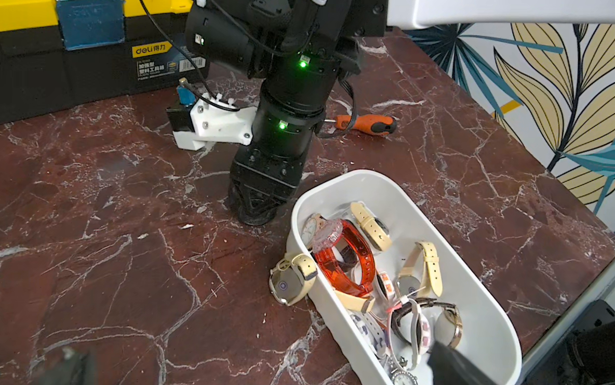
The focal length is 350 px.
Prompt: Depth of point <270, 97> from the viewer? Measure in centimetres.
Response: 29.6

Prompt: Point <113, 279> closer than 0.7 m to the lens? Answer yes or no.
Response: Yes

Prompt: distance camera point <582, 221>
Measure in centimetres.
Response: 64.8

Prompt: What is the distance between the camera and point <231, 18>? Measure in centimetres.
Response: 25.4

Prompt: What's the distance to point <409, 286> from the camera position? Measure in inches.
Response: 17.3

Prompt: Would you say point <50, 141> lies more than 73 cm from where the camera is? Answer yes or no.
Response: No

